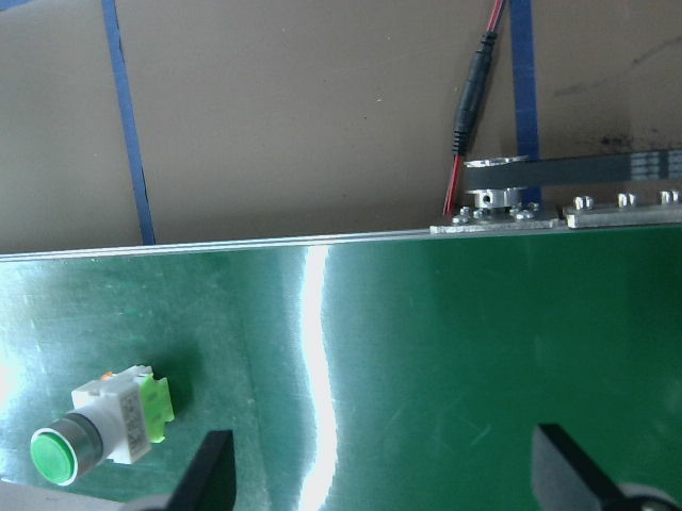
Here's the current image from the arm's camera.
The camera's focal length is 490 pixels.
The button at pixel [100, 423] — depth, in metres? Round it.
Approximately 0.24m.
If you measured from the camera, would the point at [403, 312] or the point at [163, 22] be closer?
The point at [403, 312].
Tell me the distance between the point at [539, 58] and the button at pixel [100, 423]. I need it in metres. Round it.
Approximately 0.27m.
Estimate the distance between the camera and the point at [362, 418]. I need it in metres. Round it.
Approximately 0.23m.
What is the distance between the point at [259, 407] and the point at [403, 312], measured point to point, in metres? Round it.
Approximately 0.09m.
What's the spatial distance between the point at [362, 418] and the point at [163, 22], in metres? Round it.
Approximately 0.26m.
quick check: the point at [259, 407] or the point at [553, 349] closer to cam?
The point at [553, 349].
